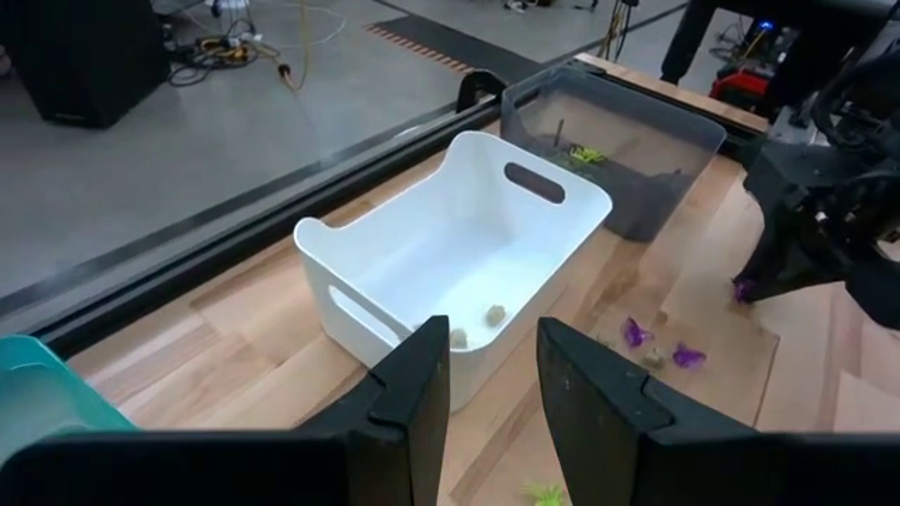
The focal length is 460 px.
does the gripper's pointing line pass within 4 cm of the white bin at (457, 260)
Write 1 for yes and 0 for no. 0
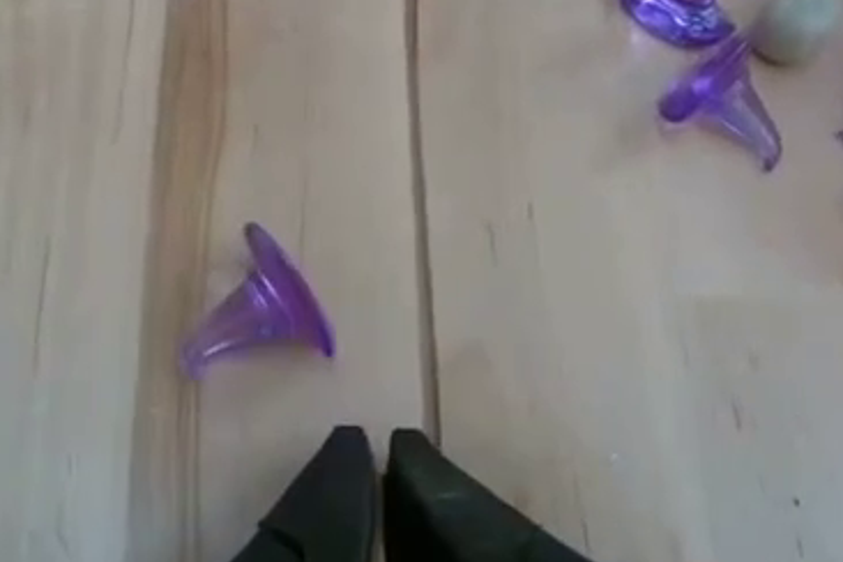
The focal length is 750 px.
does the gripper's pointing line pass within 5 cm of the small purple cone-shaped plastic trinket at (259, 312)
Write 1 for yes and 0 for no. 1
